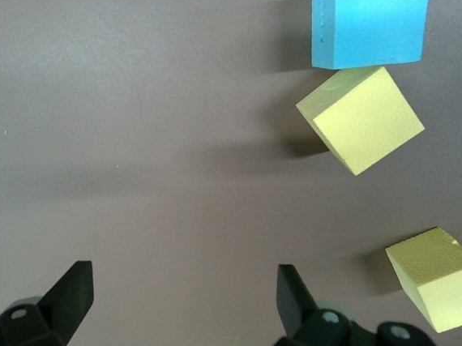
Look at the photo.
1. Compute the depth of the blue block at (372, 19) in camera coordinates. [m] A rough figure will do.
0.21 metres or so.
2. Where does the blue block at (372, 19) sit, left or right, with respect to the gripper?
Looks like right.
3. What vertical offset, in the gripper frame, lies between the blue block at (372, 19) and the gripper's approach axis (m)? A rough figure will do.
Shift 0.15 metres up to line up.
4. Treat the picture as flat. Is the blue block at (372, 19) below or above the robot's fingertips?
In the picture, the blue block at (372, 19) is above the robot's fingertips.
